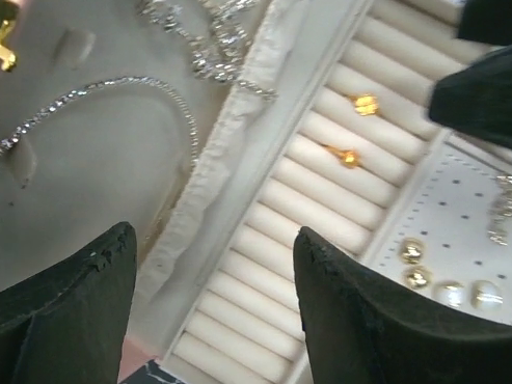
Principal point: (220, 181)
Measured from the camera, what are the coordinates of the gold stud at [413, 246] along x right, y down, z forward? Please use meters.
(0.093, 0.032, 0.215)
